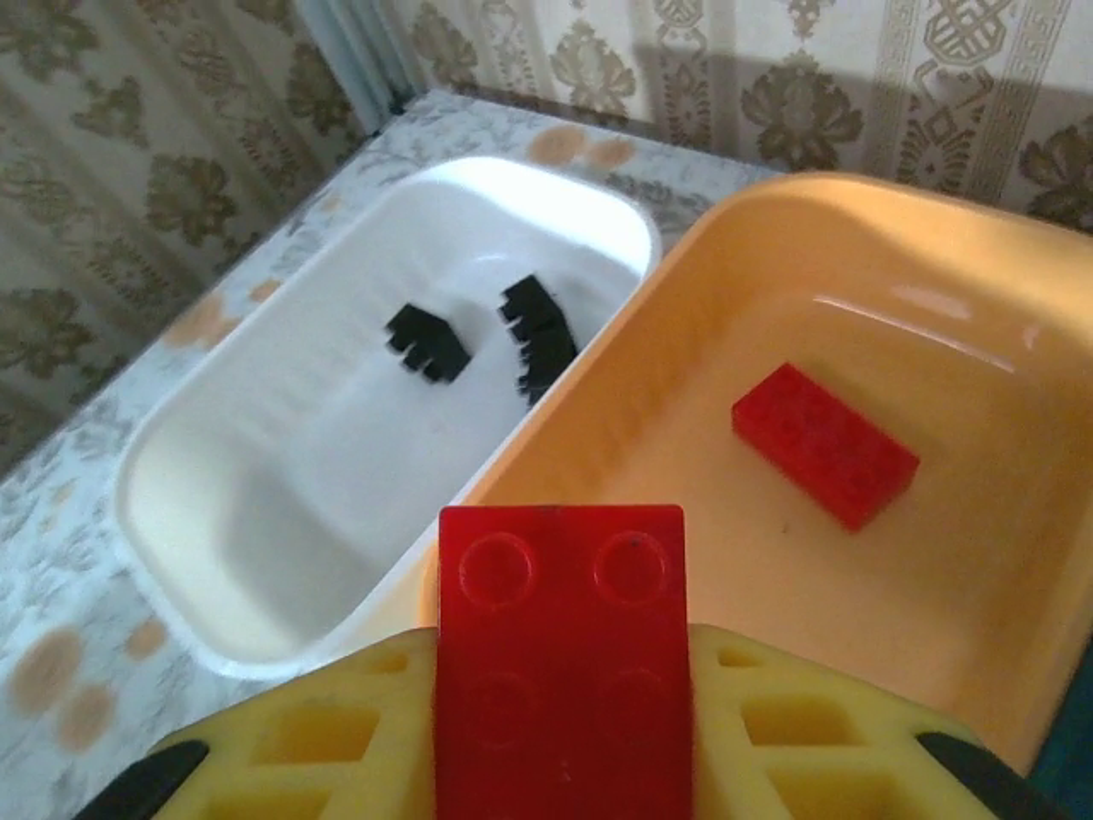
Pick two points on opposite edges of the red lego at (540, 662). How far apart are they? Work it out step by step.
True size ≈ 2.9 cm
Opposite edges: (438, 662), (687, 662)
Size in pixels = 687 - 438 = 249 px
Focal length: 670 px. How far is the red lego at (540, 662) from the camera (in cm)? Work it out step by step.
Distance = focal length × true size / size in pixels = 670 × 2.9 / 249 = 7.8 cm
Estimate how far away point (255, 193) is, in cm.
53.1
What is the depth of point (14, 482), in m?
0.399
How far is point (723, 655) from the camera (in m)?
0.081
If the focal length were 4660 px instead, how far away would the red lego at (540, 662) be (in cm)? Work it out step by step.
Distance = focal length × true size / size in pixels = 4660 × 2.9 / 249 = 54.3 cm
